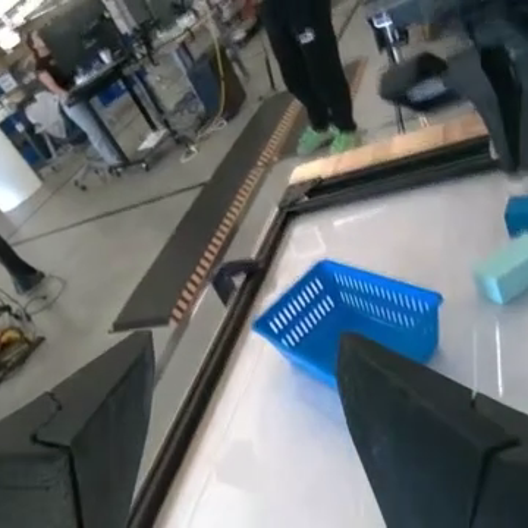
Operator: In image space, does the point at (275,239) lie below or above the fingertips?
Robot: above
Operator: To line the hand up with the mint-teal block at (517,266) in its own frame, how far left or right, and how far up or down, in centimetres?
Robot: 26.5 centimetres right / 8.5 centimetres down
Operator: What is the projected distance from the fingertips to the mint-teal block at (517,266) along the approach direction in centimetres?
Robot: 29.6 centimetres
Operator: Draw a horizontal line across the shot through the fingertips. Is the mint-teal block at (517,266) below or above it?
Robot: above
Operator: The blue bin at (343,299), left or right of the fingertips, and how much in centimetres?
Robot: 14.1 centimetres right
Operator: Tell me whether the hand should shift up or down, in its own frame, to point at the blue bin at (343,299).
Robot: down
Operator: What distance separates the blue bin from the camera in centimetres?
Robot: 51.6 centimetres
